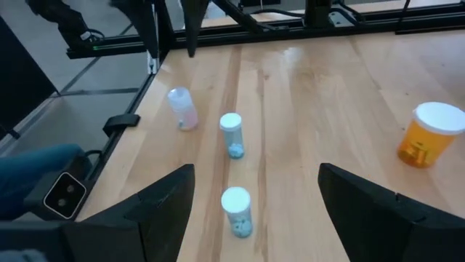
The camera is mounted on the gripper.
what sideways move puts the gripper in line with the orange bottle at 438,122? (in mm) 197 millimeters to the right
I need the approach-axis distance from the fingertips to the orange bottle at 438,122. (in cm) 12.9 centimeters
